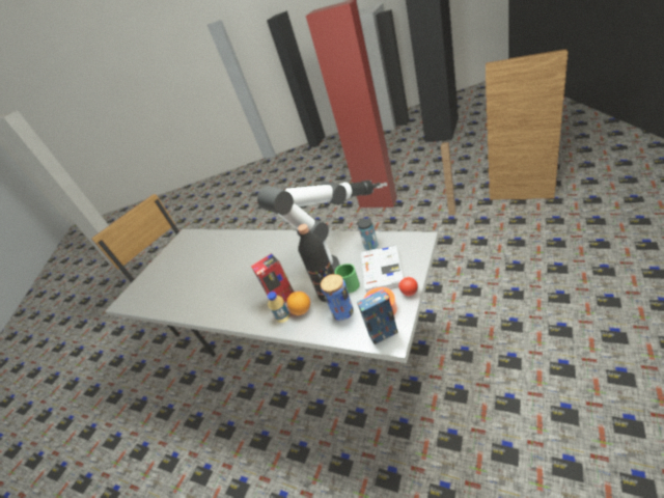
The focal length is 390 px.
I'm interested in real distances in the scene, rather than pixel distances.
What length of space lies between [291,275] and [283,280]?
163 millimetres

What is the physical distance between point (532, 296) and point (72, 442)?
2616 mm

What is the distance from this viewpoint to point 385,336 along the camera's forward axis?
1207 millimetres

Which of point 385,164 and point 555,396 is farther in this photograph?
point 385,164

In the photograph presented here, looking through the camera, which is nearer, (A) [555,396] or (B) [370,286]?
(B) [370,286]

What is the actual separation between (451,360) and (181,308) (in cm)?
127.2

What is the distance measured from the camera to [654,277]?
6.375 feet

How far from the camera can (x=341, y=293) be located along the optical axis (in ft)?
4.087

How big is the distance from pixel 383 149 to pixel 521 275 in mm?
1226

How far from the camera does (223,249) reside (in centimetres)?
185.7

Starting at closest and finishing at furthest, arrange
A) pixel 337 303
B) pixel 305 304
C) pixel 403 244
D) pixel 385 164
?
pixel 337 303 → pixel 305 304 → pixel 403 244 → pixel 385 164

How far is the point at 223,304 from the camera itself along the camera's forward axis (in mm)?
1554

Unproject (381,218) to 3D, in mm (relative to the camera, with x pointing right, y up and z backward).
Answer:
(370, 229, -2942)

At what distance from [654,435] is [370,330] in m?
1.200

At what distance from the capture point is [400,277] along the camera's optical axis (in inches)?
53.50

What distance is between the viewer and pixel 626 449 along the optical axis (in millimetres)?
1442

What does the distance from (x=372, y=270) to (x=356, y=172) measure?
160.9cm

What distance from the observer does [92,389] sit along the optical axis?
7.946ft

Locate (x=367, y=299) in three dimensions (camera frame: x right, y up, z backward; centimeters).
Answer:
(10.4, -14.6, -113.9)

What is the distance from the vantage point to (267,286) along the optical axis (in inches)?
54.44

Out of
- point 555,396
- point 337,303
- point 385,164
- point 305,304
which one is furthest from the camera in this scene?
point 385,164

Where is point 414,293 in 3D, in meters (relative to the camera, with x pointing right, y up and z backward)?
(0.272, -0.146, -1.296)
